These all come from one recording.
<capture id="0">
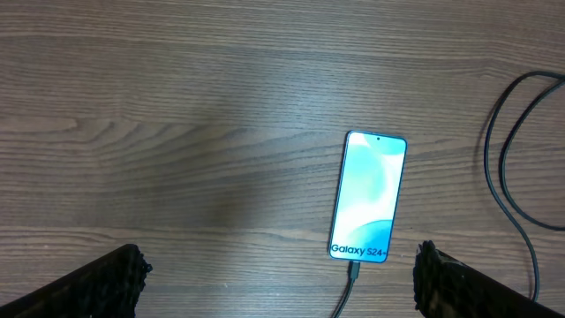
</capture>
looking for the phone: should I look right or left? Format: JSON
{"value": "right"}
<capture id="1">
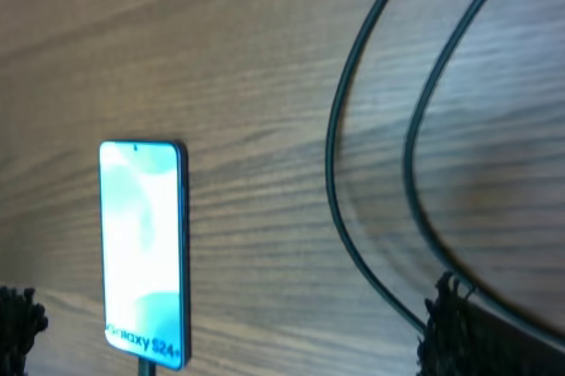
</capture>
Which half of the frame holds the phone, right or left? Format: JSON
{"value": "left"}
